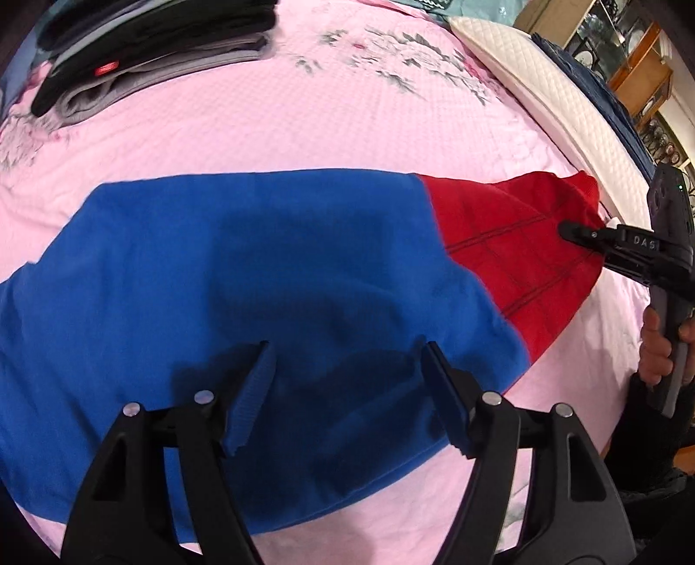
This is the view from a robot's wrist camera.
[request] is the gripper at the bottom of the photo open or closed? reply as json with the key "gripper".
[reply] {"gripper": "open"}
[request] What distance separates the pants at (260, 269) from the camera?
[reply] 12.2 centimetres
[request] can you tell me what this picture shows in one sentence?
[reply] a blue and red piece of fabric is spread out on a pink floral sheet, with folded dark clothes at the top left and a hand holding a black gripper tool on the right.
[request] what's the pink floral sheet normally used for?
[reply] it's normally used to cover a bed or mattress.
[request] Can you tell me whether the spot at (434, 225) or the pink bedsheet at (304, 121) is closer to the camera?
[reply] the spot at (434, 225)
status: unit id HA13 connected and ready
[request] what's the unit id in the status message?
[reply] the unit id is HA13.
